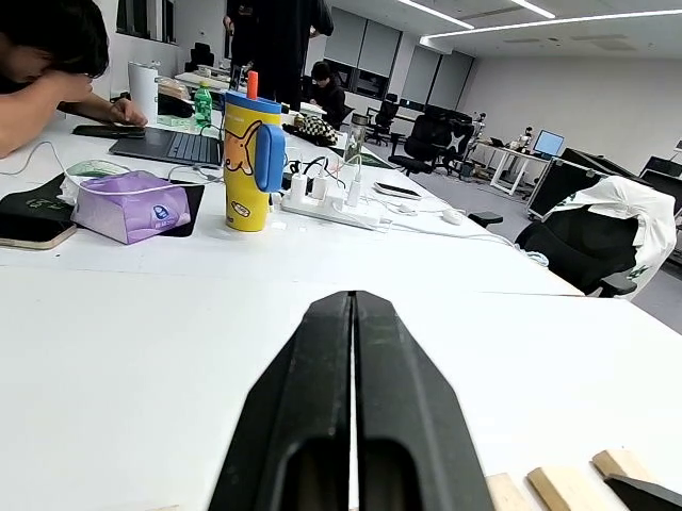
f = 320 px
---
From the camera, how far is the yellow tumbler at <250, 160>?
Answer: 20.2 inches
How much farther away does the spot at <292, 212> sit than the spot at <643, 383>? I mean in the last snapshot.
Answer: 10.6 inches
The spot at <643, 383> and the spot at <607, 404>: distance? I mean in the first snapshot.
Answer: 4.3 inches
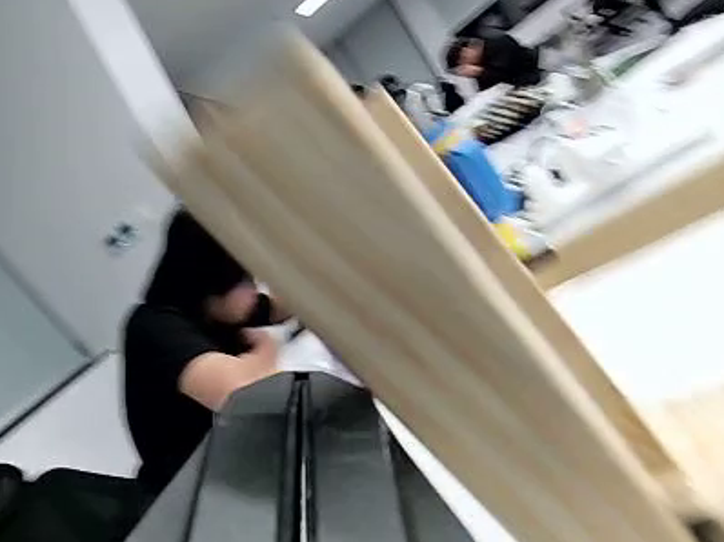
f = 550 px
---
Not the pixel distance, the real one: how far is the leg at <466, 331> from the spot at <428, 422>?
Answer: 0.7 inches
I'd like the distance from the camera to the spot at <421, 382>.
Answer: 3.6 inches
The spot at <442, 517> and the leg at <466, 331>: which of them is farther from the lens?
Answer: the leg at <466, 331>
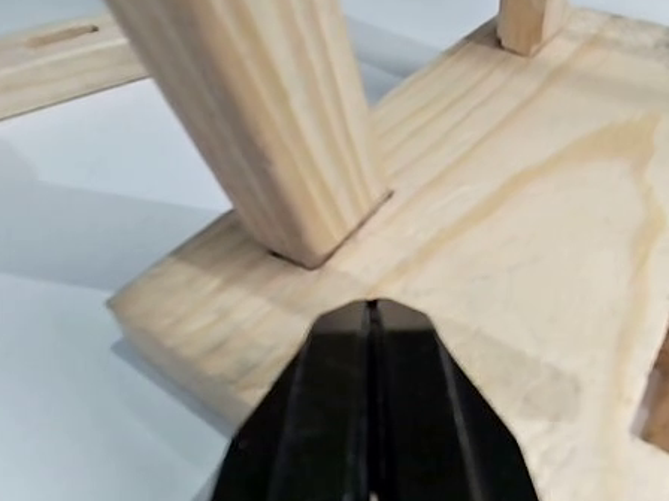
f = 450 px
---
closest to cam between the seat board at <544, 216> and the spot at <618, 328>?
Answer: the spot at <618, 328>
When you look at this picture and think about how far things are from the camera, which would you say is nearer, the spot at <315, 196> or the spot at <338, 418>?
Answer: the spot at <338, 418>
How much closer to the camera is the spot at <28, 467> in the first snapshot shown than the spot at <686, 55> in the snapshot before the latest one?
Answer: 37.6 inches
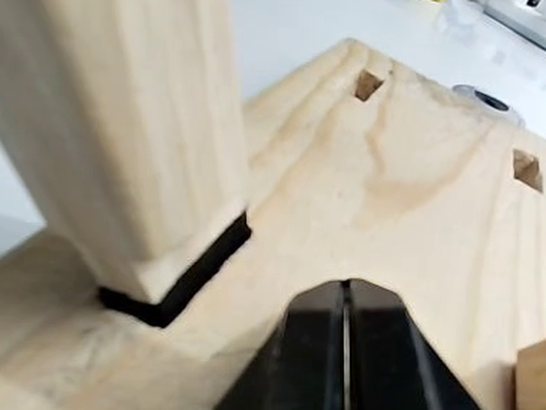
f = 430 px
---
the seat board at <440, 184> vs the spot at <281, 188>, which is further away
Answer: the seat board at <440, 184>
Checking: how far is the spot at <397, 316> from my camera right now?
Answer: 3.0 inches
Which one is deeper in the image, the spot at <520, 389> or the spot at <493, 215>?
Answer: the spot at <493, 215>
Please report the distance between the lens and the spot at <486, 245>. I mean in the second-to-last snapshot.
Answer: 4.8 inches
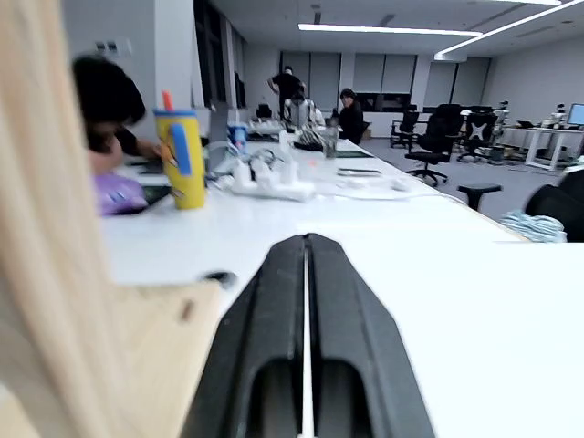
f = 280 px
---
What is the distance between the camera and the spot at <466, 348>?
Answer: 10.5 inches
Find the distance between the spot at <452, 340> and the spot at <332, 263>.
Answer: 10.5 inches
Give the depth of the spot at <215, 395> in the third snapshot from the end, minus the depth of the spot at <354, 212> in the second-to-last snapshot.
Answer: -1.3 inches
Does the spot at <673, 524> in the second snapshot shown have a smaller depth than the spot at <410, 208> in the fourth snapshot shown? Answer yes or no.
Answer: yes
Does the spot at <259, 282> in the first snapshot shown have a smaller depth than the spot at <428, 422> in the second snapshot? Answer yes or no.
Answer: no
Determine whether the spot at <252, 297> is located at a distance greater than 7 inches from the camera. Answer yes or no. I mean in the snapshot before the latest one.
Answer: no
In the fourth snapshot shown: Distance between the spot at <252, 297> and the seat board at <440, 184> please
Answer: 3.8 inches
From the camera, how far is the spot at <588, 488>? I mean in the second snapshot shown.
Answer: 3.8 inches
